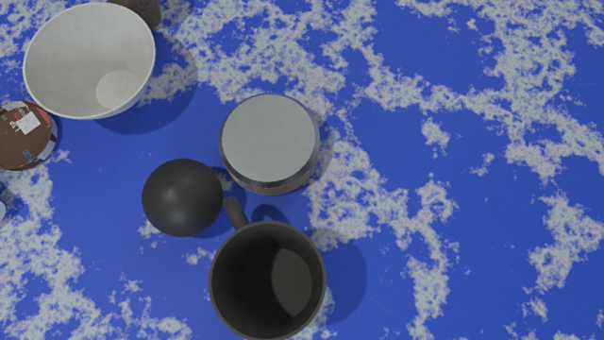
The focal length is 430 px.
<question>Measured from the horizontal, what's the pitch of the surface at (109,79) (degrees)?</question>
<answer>~0°</answer>
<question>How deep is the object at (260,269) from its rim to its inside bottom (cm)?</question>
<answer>~8.1cm</answer>
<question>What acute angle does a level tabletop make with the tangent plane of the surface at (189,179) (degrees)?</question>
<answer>~25°</answer>
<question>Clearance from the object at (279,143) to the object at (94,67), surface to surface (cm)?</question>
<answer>~6.8cm</answer>
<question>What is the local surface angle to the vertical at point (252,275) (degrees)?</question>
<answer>~90°</answer>
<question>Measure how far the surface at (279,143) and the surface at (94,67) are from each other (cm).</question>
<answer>~19.7cm</answer>
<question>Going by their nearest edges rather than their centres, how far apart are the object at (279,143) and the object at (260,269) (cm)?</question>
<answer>~1.9cm</answer>
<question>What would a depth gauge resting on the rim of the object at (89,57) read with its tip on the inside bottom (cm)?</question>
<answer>~5.5cm</answer>
